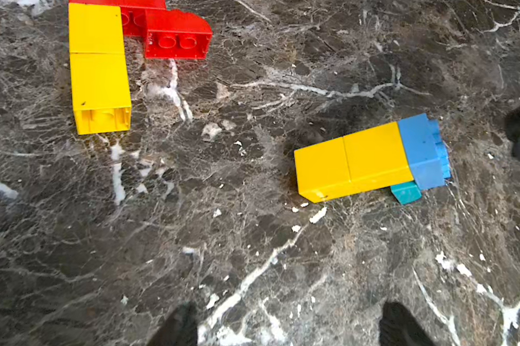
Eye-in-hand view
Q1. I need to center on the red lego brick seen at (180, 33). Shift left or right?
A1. Left

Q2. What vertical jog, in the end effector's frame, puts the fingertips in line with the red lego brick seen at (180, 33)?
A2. Up 27 mm

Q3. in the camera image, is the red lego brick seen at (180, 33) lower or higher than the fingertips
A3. Higher

